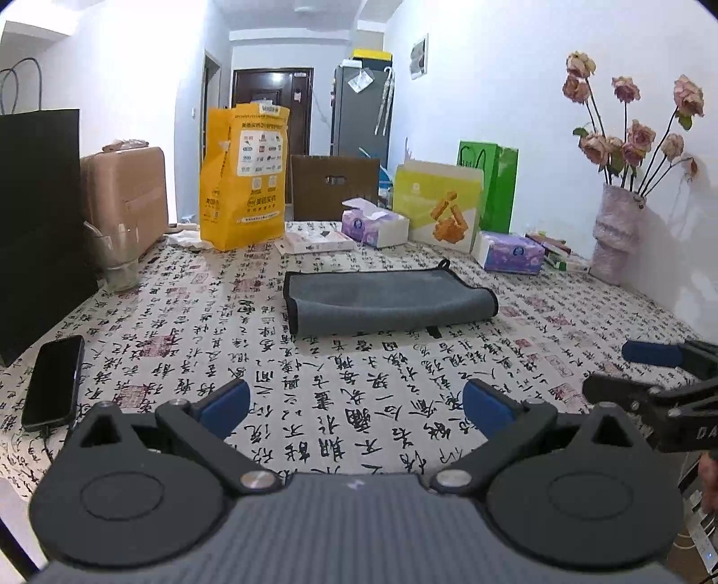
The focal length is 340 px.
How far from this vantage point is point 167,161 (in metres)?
2.413

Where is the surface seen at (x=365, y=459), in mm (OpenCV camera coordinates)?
(7, 128, 249)

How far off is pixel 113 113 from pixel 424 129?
8.856ft

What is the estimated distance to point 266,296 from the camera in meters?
0.498

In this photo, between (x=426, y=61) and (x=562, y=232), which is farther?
(x=426, y=61)

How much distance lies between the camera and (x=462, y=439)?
26.9 cm

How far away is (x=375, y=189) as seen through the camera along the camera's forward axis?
146.2 cm

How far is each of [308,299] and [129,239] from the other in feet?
1.081

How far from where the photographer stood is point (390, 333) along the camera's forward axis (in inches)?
16.79

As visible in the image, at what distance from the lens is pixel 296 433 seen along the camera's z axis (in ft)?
0.883

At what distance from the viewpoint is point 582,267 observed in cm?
72.1

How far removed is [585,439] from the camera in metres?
0.063

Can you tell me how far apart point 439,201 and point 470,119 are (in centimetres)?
116.0

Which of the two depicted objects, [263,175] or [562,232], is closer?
[263,175]

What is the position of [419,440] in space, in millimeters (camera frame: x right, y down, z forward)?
(54, 121, 269)

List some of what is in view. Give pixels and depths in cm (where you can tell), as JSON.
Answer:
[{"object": "patterned tablecloth", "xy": [314, 387], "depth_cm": 32.6}, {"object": "glass", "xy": [119, 261]}, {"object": "grey towel", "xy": [386, 303], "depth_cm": 46.3}, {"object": "phone", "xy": [54, 382]}]

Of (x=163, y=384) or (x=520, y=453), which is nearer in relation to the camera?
(x=520, y=453)

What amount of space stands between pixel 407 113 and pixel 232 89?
310.7 centimetres
